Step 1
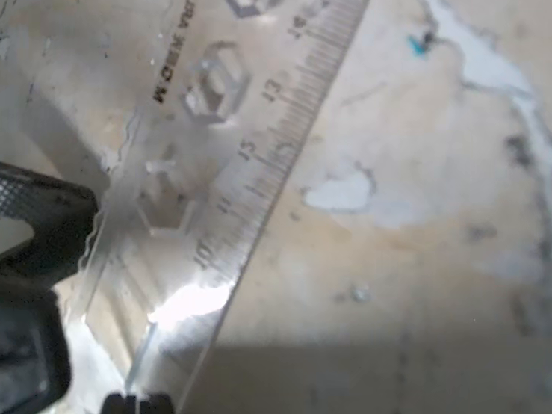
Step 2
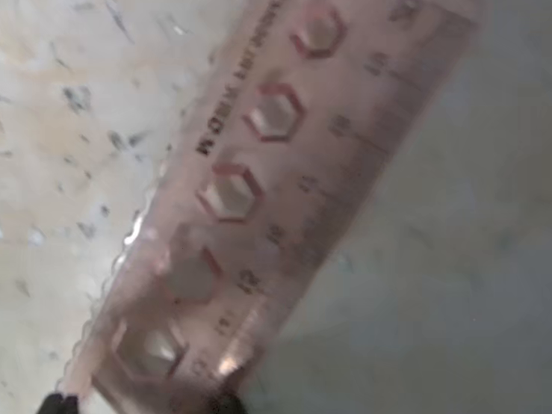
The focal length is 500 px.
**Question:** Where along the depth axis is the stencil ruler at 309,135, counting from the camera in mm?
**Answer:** around 83 mm

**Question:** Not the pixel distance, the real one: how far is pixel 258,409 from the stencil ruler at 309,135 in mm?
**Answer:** around 49 mm

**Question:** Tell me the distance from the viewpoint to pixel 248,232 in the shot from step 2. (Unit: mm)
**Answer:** around 90 mm

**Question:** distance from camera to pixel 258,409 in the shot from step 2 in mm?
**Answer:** around 100 mm

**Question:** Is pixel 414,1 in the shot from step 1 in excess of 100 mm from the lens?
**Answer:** no

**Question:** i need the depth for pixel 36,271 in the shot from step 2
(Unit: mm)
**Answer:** around 99 mm

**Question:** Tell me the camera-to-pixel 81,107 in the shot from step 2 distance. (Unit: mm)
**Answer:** around 87 mm

